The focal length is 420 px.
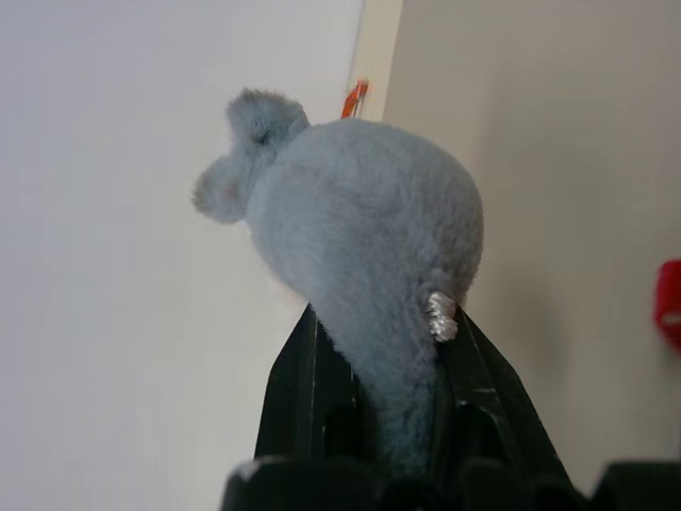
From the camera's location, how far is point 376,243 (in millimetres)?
69

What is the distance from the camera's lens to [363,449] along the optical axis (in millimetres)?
64

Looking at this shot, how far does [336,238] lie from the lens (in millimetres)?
70

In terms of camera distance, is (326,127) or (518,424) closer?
(518,424)

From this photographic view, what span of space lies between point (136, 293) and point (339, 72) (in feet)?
1.136

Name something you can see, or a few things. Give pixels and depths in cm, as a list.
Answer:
- plush toy [362, 256]: 6.9 cm

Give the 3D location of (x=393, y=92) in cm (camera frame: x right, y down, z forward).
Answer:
(4.7, -14.8, 37.4)

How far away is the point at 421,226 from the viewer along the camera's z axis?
72 mm

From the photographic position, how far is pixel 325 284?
6.9 cm

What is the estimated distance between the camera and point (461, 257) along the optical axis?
0.249 feet

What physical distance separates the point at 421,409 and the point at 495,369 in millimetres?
13

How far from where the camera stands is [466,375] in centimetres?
6.4

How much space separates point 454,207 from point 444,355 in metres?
0.027

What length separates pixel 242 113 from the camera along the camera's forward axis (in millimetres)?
86

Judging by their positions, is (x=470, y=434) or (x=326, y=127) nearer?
(x=470, y=434)

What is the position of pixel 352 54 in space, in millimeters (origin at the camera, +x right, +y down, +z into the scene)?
(14, -236, 486)
